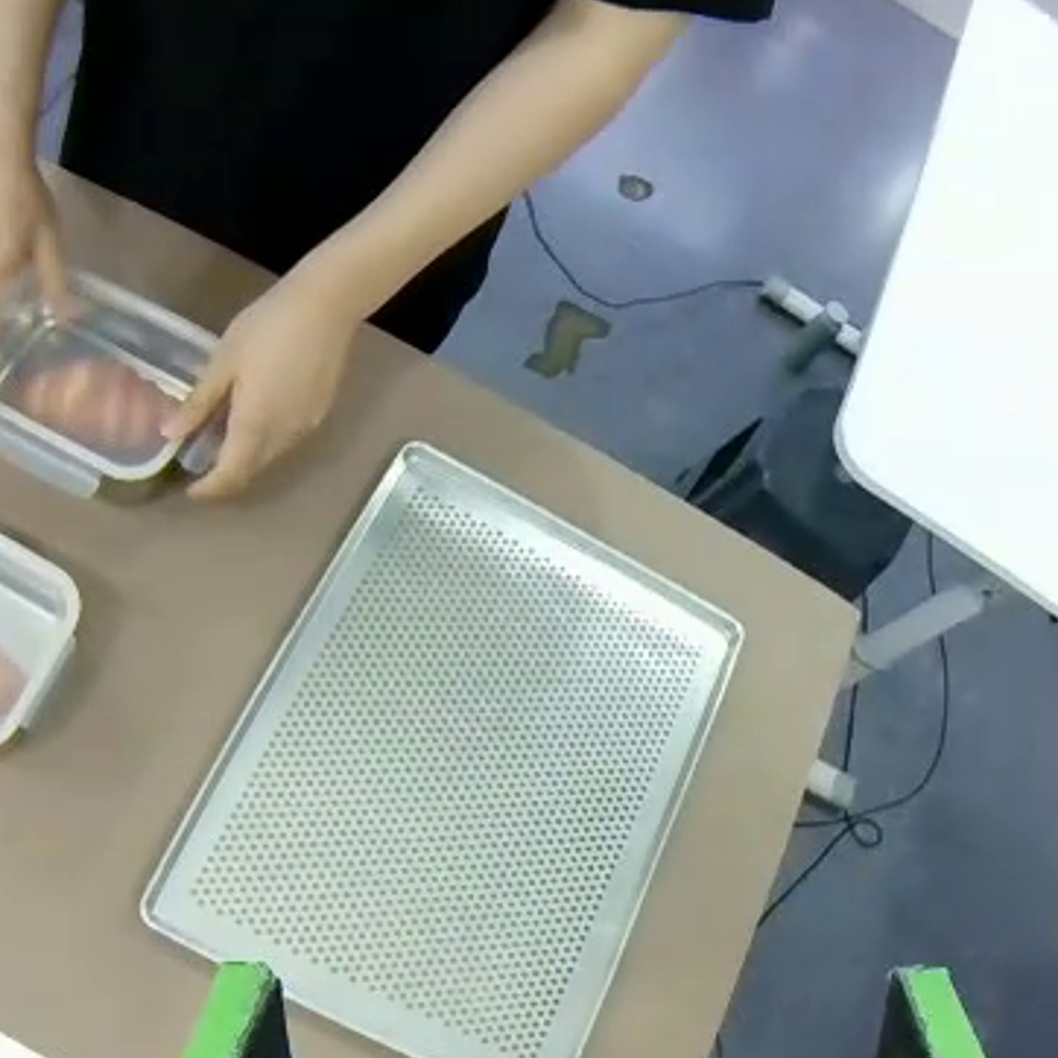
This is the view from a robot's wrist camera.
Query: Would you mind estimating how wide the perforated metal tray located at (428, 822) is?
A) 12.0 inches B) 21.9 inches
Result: A) 12.0 inches
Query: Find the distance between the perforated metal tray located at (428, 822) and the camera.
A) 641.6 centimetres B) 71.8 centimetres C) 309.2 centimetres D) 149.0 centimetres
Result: B) 71.8 centimetres
